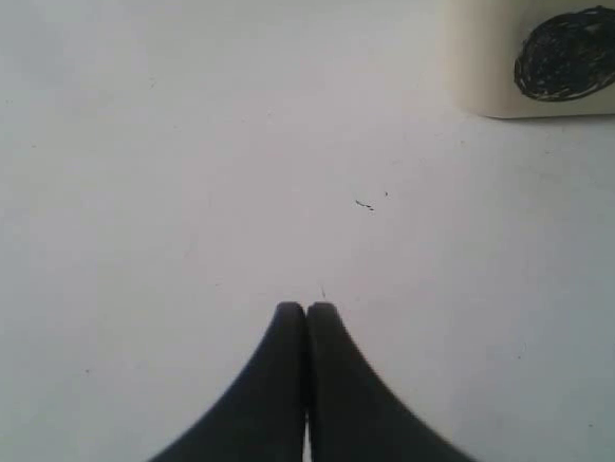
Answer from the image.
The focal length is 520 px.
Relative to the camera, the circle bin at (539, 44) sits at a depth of 0.20 meters.
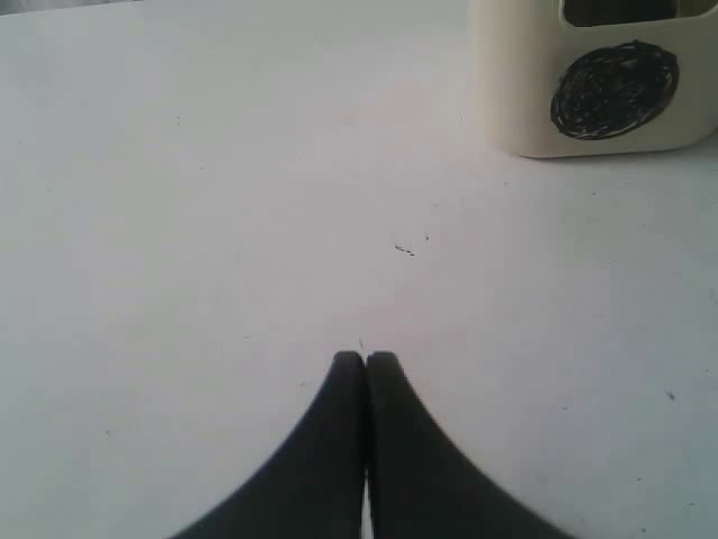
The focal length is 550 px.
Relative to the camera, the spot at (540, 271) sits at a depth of 0.21 meters.
